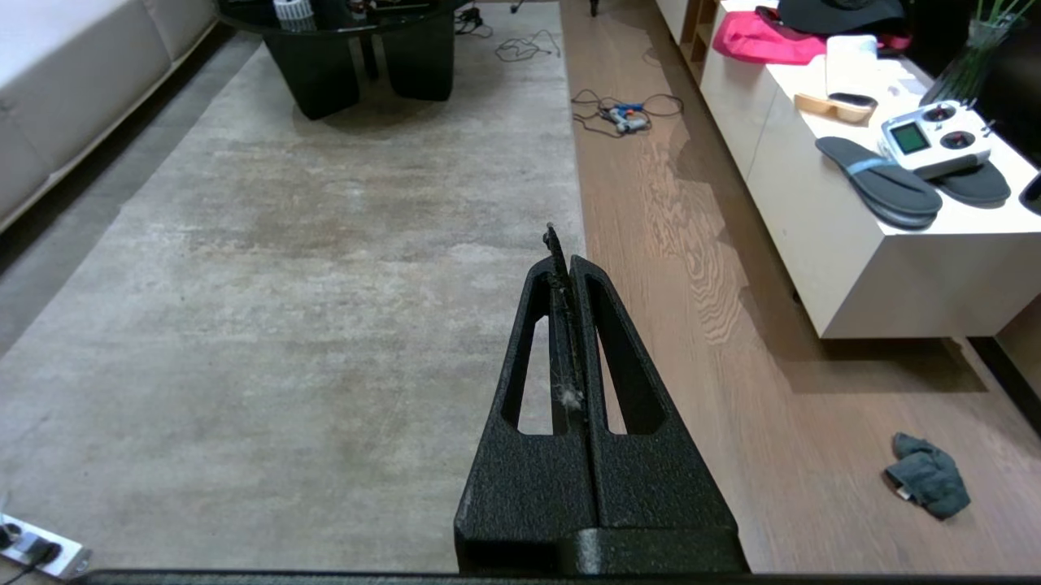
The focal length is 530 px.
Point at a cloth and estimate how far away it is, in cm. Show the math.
Position in the image: (927, 483)
Edge pixels: (911, 501), (943, 450)
Size in pixels = √((943 − 911)² + (501 − 450)²) = 60 px
Real size ≈ 11.3 cm
Depth = focal length × real size / size in pixels = 530 × 11.3 / 60 = 99.8 cm
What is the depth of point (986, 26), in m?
1.029
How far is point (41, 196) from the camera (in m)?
1.674
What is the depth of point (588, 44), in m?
2.390
